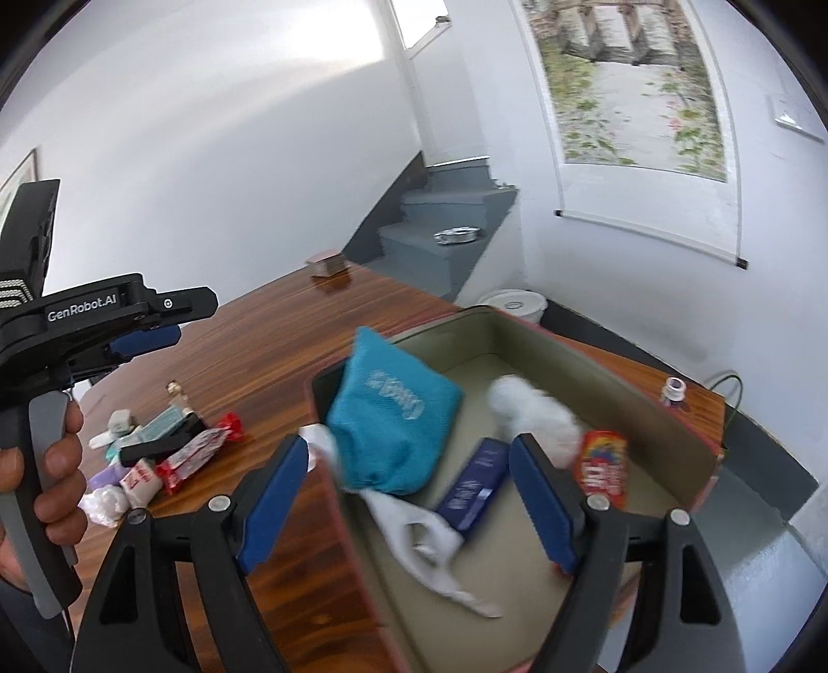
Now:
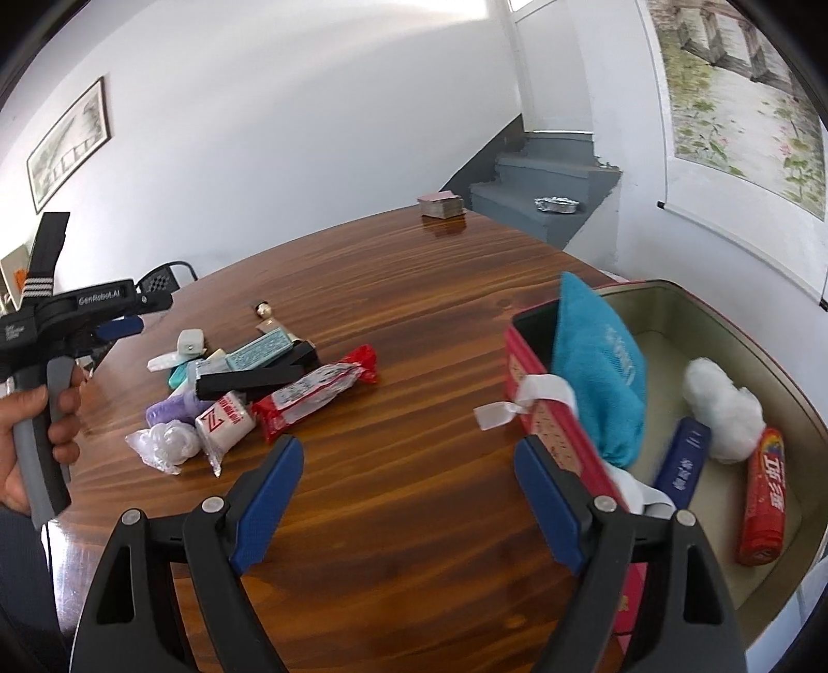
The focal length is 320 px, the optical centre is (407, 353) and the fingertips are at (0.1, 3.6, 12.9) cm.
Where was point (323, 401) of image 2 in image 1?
[205, 459]
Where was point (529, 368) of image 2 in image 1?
[312, 419]
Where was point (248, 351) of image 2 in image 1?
[153, 426]
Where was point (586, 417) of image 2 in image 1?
[344, 454]
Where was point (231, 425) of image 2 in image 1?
[144, 484]
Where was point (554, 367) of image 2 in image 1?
[328, 416]
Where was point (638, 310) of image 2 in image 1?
[457, 340]
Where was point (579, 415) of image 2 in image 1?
[337, 454]
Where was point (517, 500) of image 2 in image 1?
[328, 523]
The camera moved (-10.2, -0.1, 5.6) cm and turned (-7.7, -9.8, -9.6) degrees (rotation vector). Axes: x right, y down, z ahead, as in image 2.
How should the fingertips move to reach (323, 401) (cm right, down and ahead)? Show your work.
Same point in image 1: (205, 459)
Lens distortion: too large to triangulate
Estimated depth ≈ 24.9 cm
Right of the camera ≈ -6.7 cm
Down from the camera ≈ 3.9 cm
From the fingertips = (right, down, depth) - fingertips = (-6.7, 3.9, 24.9) - (0.1, 3.6, 12.9) = (-6.8, 0.3, 12.0) cm
Would the fingertips close on that exact spot? no
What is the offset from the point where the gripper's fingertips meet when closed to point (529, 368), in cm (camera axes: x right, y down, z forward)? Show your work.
Same point in image 1: (312, 419)
Lens distortion: too large to triangulate
Estimated depth ≈ 17.3 cm
Right of the camera ≈ 7.0 cm
Down from the camera ≈ 0.8 cm
From the fingertips = (right, down, depth) - fingertips = (7.0, 0.8, 17.3) - (0.1, 3.6, 12.9) = (6.9, -2.8, 4.4) cm
Would the fingertips close on that exact spot? no
